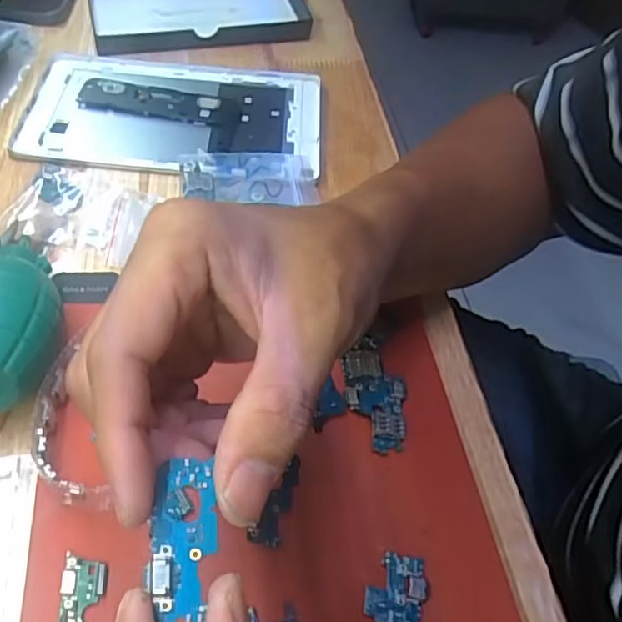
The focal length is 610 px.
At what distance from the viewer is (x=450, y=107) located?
184.3cm

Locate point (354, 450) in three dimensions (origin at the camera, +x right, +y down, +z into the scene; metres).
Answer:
(0.018, 0.064, 0.285)

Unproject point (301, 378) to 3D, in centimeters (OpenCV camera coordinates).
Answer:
(-0.4, 1.9, 17.0)

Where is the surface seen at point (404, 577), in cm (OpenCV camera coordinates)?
(3.6, 10.8, 25.2)

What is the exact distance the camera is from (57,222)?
349mm

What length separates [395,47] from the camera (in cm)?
167.8

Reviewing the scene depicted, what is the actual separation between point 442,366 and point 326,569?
0.425 feet

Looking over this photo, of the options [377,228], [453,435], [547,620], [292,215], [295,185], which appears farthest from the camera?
[295,185]

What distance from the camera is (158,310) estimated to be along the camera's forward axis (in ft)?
0.545

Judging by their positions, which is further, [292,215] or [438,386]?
[438,386]

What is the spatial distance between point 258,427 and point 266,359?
21 millimetres

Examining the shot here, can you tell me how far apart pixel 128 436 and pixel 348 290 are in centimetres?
7.9

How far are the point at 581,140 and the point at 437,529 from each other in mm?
210

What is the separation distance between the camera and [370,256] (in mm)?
212

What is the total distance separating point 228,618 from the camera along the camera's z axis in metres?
0.139

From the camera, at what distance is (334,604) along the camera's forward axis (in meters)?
0.241

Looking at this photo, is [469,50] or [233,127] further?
[469,50]

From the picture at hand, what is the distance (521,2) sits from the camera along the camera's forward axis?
5.326ft

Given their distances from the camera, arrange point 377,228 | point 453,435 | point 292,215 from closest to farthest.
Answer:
point 292,215
point 377,228
point 453,435

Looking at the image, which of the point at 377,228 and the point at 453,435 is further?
the point at 453,435

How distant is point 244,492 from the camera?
0.158 meters

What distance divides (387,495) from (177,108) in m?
0.301

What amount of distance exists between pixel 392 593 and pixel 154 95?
35.7 centimetres
